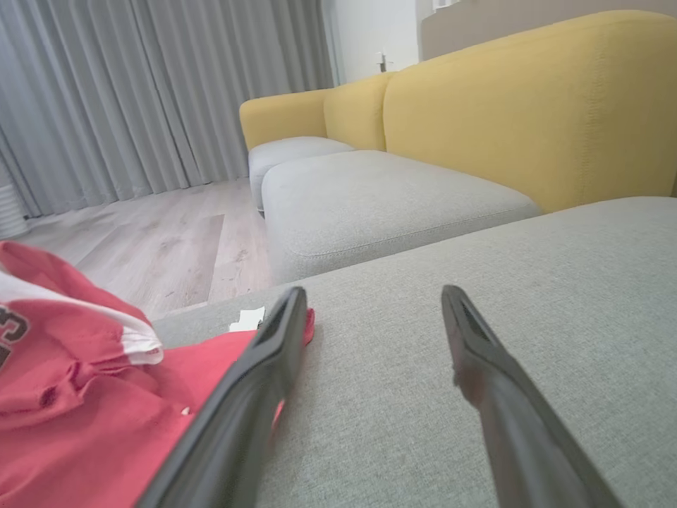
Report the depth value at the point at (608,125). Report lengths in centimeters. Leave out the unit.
60.7
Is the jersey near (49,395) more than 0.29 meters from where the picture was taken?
no
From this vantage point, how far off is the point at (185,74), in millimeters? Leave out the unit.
3177
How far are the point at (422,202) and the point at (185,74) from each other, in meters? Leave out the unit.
3.242
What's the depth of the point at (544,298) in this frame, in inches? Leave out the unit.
11.4
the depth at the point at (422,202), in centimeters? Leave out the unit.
70.5
